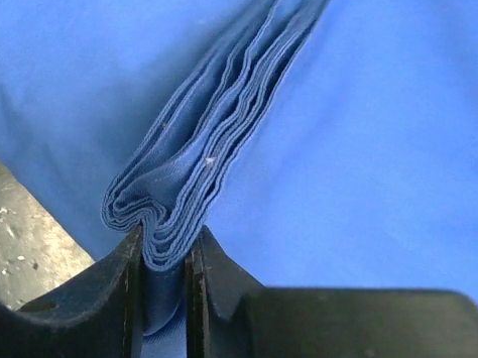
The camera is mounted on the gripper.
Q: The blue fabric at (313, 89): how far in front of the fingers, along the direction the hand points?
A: Around 7 cm
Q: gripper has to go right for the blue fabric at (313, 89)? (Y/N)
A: Y
